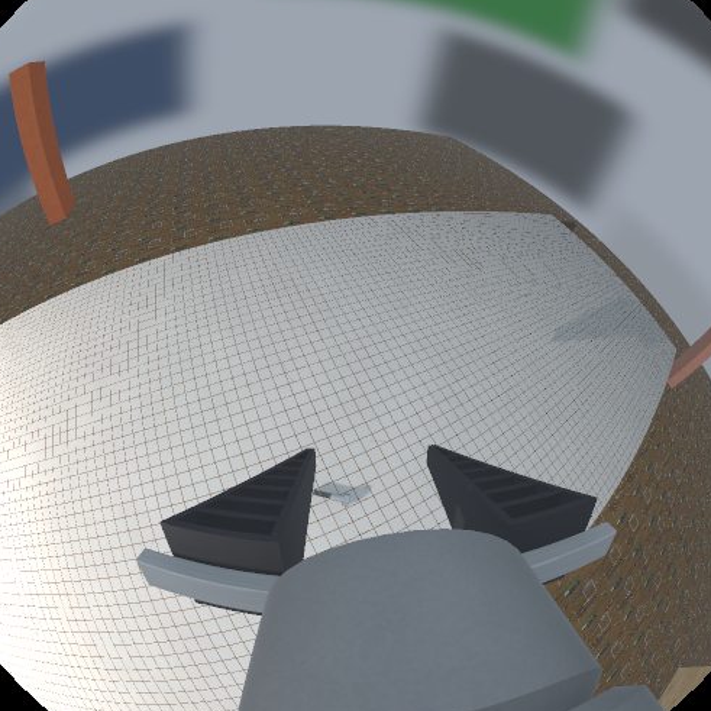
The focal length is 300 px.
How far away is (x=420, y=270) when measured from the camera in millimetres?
396

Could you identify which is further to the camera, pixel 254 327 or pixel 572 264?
pixel 572 264

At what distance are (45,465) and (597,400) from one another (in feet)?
2.150

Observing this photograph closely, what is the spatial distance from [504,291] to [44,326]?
0.670 m

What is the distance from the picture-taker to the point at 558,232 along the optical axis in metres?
0.619

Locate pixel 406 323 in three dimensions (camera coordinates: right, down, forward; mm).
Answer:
(57, -36, 333)

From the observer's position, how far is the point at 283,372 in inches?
10.80

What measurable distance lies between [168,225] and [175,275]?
1833 millimetres

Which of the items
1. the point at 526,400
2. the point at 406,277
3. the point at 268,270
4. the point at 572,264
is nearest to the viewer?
the point at 526,400

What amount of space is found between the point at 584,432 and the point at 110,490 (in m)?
0.500

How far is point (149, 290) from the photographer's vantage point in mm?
307

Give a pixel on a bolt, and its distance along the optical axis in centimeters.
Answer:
[333,497], 21.0 centimeters

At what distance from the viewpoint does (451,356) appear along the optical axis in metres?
0.315

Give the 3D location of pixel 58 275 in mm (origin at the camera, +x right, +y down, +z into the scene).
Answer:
(-1992, -508, 1236)

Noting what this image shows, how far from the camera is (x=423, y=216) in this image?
496mm

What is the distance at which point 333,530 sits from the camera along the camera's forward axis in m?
0.202

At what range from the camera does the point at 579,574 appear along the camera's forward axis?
2.495 ft

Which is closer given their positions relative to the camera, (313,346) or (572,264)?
(313,346)
